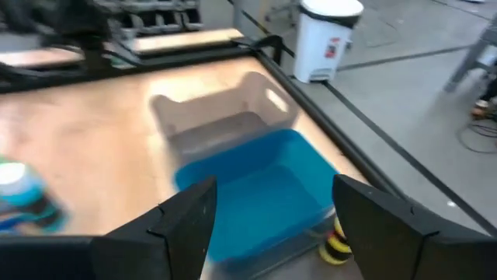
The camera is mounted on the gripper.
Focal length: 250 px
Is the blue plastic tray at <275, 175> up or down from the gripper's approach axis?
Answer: Move down.
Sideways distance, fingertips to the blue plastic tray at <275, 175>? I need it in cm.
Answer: Probably 2.8 centimeters to the right.
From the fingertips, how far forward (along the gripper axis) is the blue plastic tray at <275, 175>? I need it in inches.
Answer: 9.8 inches forward.
